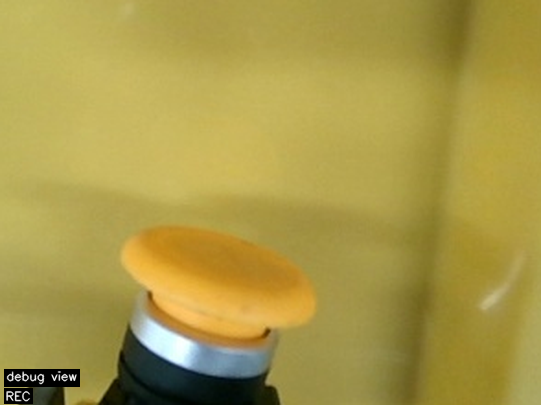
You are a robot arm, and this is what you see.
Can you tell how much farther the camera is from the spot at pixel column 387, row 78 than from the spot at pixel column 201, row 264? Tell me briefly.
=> Something like 0.030 m.
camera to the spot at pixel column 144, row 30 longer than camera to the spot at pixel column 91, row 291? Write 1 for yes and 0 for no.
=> 0
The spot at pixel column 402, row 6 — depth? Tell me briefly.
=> Around 0.163 m.
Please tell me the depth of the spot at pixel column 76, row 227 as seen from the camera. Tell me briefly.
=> Around 0.179 m.
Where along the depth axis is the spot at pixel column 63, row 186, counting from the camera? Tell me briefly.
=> It's about 0.174 m away.
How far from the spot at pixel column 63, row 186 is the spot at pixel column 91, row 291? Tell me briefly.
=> About 0.031 m apart.
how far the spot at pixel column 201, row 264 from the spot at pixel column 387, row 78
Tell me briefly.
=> ~0.065 m
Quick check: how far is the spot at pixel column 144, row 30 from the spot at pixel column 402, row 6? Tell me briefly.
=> Roughly 0.059 m.
